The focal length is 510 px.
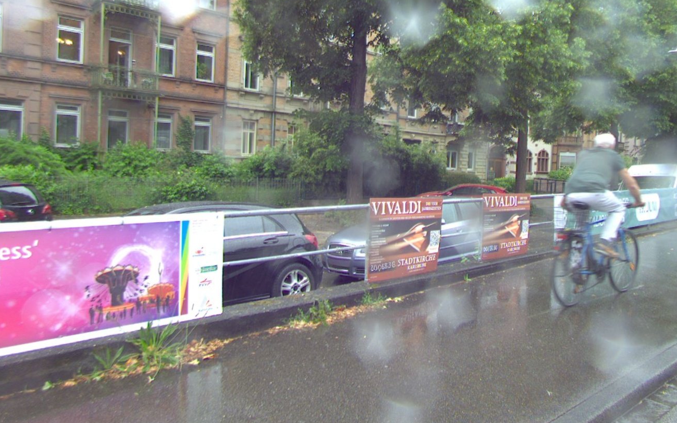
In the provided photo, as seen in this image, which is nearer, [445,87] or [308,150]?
[445,87]

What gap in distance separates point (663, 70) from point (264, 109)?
70.9 feet

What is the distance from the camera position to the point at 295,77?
16.3m

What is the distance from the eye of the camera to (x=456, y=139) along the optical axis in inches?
1602

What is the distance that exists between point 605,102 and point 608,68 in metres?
1.40

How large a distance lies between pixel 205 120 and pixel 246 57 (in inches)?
479

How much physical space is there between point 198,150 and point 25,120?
25.0ft

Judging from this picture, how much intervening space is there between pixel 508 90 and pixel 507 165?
31534 millimetres

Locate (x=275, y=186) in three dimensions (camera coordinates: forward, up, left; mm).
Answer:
(21737, 1028, 2643)

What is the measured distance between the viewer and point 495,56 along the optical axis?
10992mm

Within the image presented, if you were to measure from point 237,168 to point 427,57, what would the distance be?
13979 millimetres

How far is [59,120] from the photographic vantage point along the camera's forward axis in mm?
23281

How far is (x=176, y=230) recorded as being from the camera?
4.01 metres

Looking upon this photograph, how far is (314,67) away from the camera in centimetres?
1655

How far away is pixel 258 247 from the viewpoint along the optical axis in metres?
6.61

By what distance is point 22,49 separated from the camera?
2119 cm

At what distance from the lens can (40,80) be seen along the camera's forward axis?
70.9ft

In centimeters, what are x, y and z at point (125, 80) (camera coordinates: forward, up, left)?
(2267, 558, 937)

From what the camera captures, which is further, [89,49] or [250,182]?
[89,49]

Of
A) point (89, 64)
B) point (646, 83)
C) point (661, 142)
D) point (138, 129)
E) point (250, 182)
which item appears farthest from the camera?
point (661, 142)

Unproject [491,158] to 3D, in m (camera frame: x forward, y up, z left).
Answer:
(44.54, 4.48, -13.42)

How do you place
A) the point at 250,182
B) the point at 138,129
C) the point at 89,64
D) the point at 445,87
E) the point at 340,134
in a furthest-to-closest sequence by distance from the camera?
1. the point at 138,129
2. the point at 89,64
3. the point at 250,182
4. the point at 340,134
5. the point at 445,87
